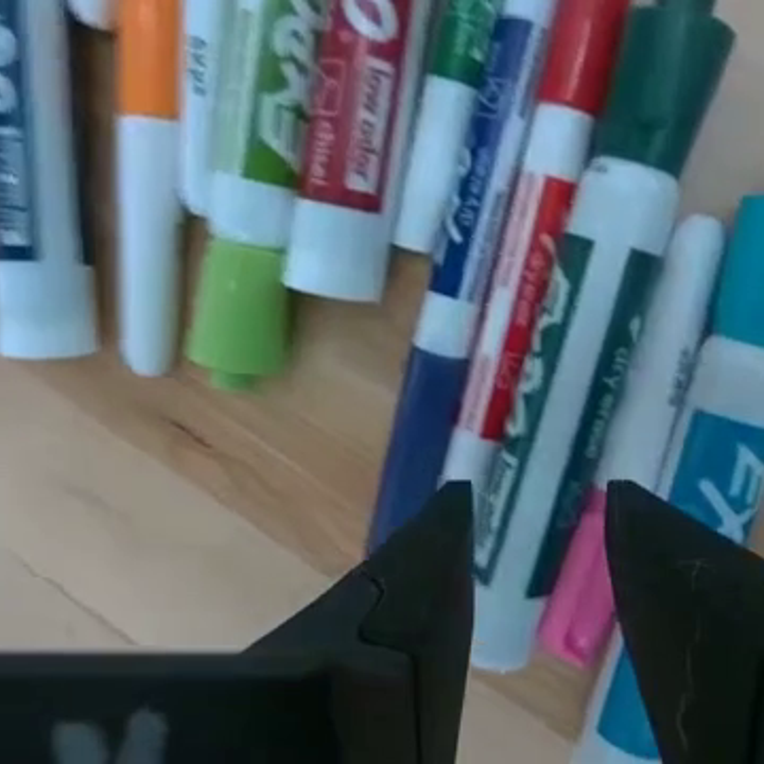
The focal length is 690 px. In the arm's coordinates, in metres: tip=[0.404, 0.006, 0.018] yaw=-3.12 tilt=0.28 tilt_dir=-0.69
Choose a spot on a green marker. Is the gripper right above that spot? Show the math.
Green marker: at (238, 332)
Going straight down, the gripper lands at: (549, 477)
Error right in the image ≈ -0.059 m
Error up in the image ≈ 0.024 m
Image right, in the arm's axes = (cos(yaw), sin(yaw)) = (cos(-3.12), sin(-3.12)) = (-1.000, -0.022)
Image up, in the arm's axes = (-sin(yaw), cos(yaw)) = (0.022, -1.000)
Move = error right * image right + error up * image up = -0.059 * (-1.000, -0.022) + 0.024 * (0.022, -1.000) = (0.060, -0.023) m
Goal = tip + move = (0.404, 0.006) + (0.060, -0.023) = (0.464, -0.017) m
Length of the move = sqrt(0.060^2 + (-0.023)^2) = 0.064 m
Lined up (within 0.02 m)? 0.064 >= 0.02, so no
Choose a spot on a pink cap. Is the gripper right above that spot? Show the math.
Pink cap: at (571, 633)
Going straight down, the gripper lands at: (549, 477)
Error right in the image ≈ 0.004 m
Error up in the image ≈ -0.031 m
Image right, in the arm's axes = (cos(yaw), sin(yaw)) = (cos(-3.12), sin(-3.12)) = (-1.000, -0.022)
Image up, in the arm's axes = (-sin(yaw), cos(yaw)) = (0.022, -1.000)
Move = error right * image right + error up * image up = 0.004 * (-1.000, -0.022) + (-0.031) * (0.022, -1.000) = (-0.005, 0.031) m
Goal = tip + move = (0.404, 0.006) + (-0.005, 0.031) = (0.399, 0.037) m
Length of the move = sqrt((-0.005)^2 + 0.031^2) = 0.031 m
Lined up (within 0.02 m)? 0.031 >= 0.02, so no
